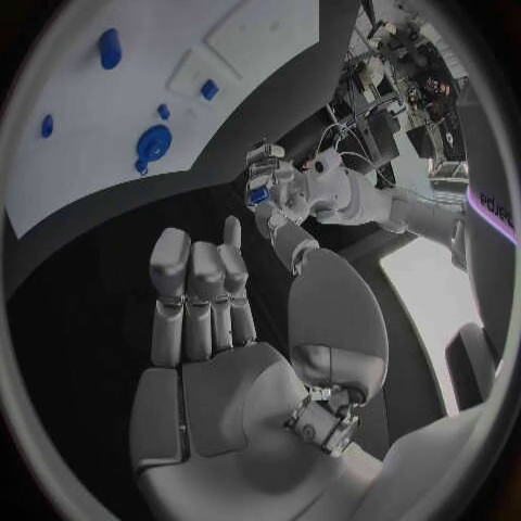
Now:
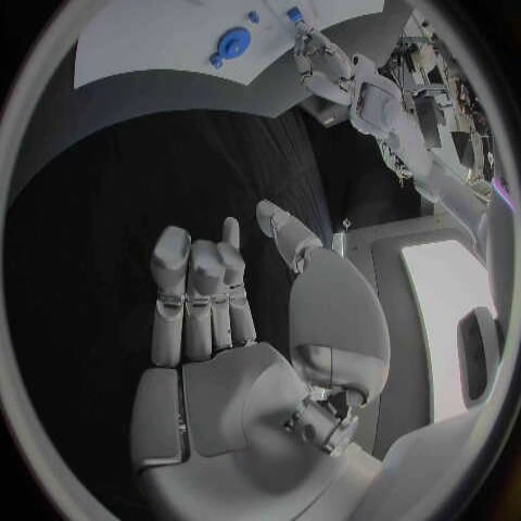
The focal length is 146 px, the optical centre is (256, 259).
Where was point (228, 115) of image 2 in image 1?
[180, 197]
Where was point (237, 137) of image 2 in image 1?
[191, 217]
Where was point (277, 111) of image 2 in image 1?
[234, 174]
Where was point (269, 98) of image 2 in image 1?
[220, 168]
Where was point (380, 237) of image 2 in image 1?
[357, 256]
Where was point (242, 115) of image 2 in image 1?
[196, 190]
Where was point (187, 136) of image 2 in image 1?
[136, 238]
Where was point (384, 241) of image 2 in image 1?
[362, 259]
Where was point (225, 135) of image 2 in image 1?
[178, 220]
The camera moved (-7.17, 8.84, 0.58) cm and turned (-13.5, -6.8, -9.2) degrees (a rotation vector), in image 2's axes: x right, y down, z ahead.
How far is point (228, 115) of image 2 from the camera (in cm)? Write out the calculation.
Same point in image 1: (180, 197)
Lens distortion: too large to triangulate
Depth by eye ≈ 39.8 cm
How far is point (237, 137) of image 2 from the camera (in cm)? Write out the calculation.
Same point in image 1: (191, 217)
Lens distortion: too large to triangulate
Depth by eye ≈ 44.5 cm
